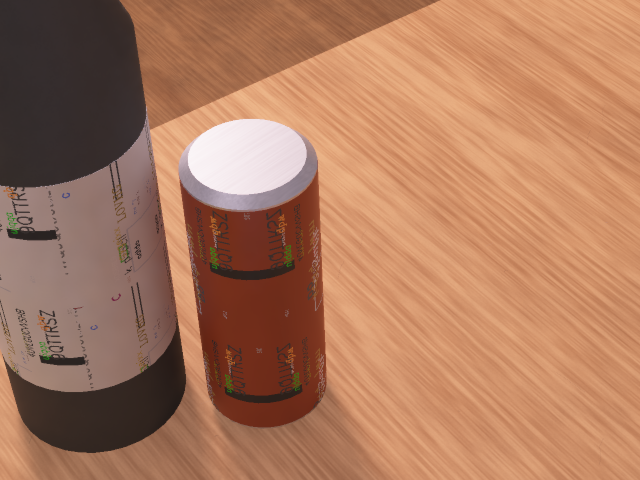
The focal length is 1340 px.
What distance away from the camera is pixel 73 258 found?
1.628ft

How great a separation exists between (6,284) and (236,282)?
0.287ft

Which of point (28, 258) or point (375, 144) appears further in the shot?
point (375, 144)

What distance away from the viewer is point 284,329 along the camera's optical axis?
21.09 inches

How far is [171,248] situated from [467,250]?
0.15m

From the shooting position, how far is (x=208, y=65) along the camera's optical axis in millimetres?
1934

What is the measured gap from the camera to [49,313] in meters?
0.51

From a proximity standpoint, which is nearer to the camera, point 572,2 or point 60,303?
point 60,303

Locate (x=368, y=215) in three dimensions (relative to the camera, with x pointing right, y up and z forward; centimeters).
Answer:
(2.5, 1.2, 67.9)

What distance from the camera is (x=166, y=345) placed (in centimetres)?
56.1

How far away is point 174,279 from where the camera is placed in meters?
0.65

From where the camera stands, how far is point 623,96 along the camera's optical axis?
0.74 metres

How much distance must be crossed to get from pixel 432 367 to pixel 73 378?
0.16 m

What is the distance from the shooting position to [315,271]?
0.53 meters

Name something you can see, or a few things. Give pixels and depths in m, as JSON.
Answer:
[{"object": "can", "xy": [257, 269], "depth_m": 0.509}]

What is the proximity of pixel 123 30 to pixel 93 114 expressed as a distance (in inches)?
1.26

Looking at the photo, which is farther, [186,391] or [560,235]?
[560,235]

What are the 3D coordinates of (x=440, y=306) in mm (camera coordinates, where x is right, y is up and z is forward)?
(57, -31, 630)
